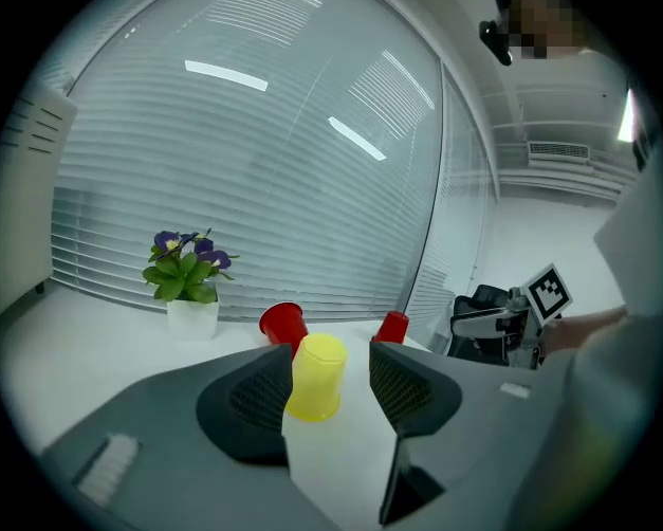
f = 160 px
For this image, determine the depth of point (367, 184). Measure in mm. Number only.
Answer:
377
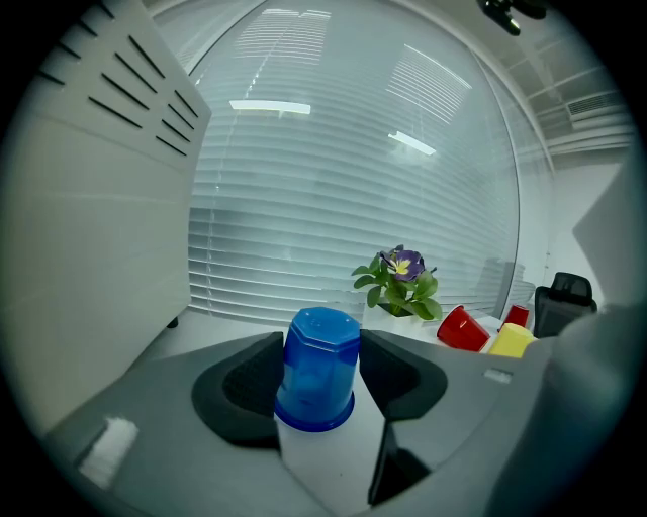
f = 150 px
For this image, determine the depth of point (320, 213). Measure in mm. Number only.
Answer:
238
